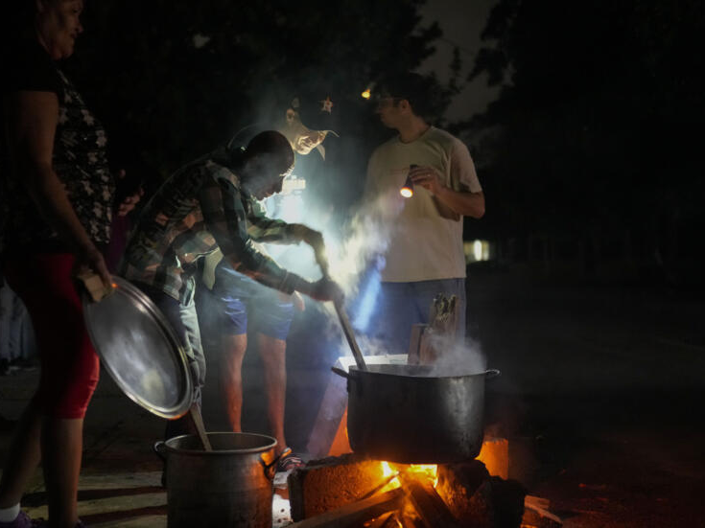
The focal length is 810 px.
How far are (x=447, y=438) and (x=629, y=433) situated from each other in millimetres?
3265

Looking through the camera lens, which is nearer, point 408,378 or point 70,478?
point 70,478

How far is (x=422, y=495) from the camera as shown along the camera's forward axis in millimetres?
3439

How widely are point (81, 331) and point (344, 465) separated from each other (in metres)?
1.45

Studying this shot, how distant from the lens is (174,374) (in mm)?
3165

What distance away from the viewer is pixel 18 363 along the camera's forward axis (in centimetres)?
962

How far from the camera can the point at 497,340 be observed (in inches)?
537

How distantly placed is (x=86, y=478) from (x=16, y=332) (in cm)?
604

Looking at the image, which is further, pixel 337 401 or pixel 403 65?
pixel 403 65

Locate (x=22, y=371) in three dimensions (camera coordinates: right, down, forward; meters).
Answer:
(-3.80, 1.24, 9.30)

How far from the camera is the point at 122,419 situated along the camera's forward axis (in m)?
6.37

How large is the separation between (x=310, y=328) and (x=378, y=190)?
8912mm

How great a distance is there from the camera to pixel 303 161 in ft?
18.2

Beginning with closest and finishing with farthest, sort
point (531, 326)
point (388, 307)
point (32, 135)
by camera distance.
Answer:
point (32, 135) < point (388, 307) < point (531, 326)

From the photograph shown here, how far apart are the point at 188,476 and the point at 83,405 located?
23.1 inches

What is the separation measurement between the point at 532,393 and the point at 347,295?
339 cm

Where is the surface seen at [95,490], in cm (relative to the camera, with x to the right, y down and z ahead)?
(-133, 117, 418)

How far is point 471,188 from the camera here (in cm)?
489

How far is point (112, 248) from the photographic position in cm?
979

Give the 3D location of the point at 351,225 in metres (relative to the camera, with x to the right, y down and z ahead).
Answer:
(-0.01, -0.25, 5.33)

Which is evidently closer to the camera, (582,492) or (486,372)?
(486,372)

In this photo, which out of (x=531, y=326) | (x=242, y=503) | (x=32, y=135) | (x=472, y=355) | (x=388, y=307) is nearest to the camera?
(x=32, y=135)

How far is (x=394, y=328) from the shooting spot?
4949mm
